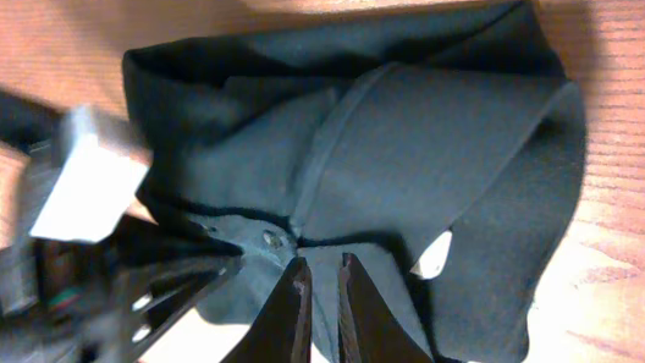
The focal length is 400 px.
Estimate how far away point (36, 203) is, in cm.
14.9
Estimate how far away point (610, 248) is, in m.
0.181
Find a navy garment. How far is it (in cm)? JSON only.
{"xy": [358, 136], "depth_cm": 15.7}
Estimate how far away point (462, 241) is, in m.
0.170
